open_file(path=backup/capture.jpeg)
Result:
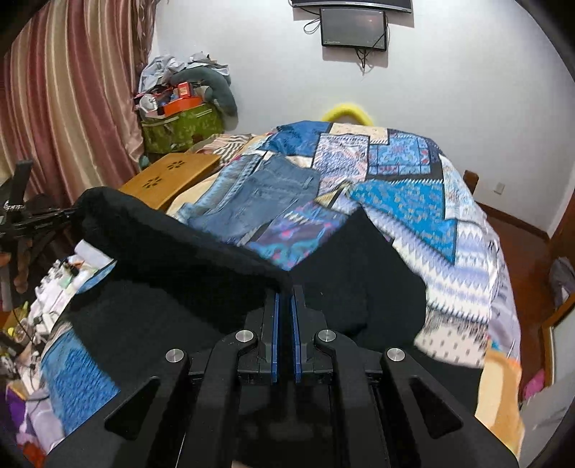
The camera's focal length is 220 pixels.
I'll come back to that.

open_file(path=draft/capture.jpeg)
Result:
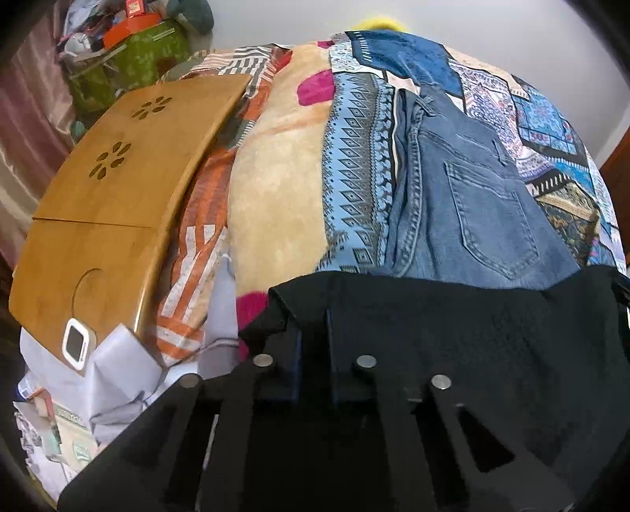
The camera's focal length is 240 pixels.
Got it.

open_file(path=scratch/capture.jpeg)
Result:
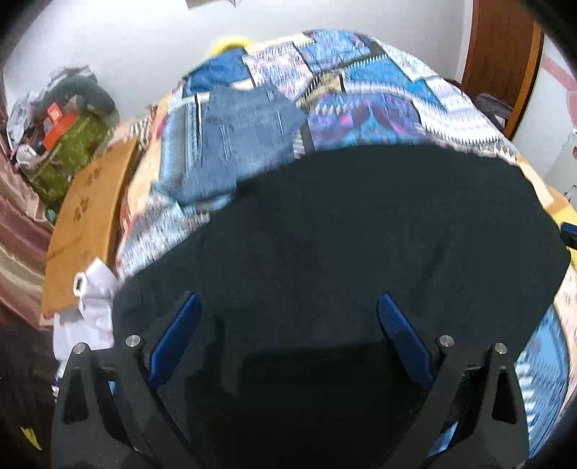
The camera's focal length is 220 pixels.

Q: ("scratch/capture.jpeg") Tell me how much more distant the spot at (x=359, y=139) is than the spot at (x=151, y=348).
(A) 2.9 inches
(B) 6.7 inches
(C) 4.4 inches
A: B
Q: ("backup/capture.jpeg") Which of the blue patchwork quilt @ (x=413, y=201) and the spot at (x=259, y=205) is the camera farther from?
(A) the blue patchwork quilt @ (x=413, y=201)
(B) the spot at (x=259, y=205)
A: B
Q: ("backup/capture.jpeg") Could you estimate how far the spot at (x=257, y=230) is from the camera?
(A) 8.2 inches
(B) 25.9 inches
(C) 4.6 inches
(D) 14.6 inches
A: D
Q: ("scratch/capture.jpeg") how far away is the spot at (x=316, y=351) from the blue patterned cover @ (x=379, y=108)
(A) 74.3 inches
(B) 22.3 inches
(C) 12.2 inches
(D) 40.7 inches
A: C
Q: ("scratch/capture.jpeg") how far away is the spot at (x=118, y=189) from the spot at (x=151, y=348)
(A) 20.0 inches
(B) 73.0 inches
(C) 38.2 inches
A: A
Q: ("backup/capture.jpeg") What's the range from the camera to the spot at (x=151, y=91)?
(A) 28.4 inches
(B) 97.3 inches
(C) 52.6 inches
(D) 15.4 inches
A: C
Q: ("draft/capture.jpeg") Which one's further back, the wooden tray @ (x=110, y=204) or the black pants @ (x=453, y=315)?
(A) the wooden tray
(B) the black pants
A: A
